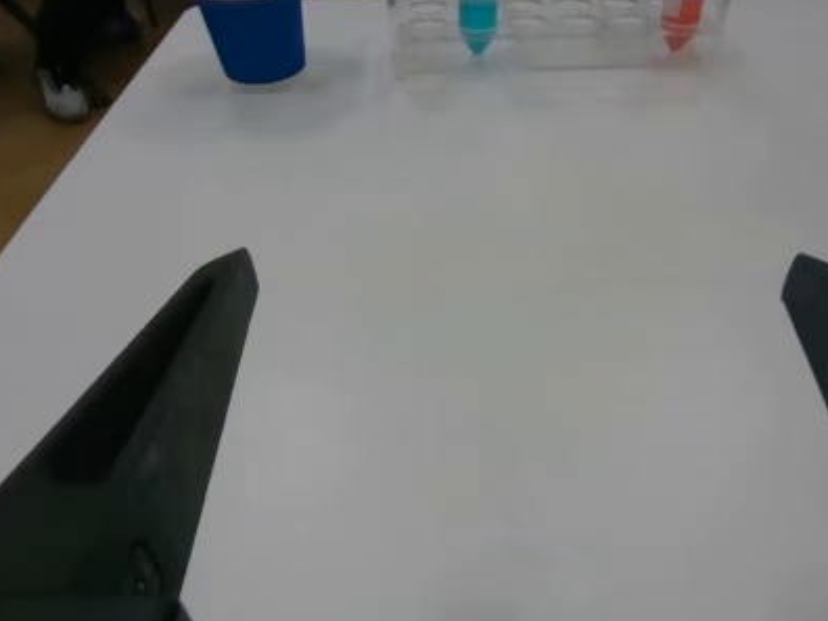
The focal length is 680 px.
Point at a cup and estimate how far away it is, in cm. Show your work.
Pixel: (254, 11)
Endpoints: (200, 9), (301, 3)
Size in the image = √((301 − 200)² + (9 − 3)²) = 101 px
Actual size ≈ 6.4 cm
Distance = focal length × actual size / size in the image = 680 × 6.4 / 101 = 43.1 cm
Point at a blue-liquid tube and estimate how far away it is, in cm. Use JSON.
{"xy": [475, 11], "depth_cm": 46.8}
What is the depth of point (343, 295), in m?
0.327
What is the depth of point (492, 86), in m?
0.482
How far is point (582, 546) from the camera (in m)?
0.235
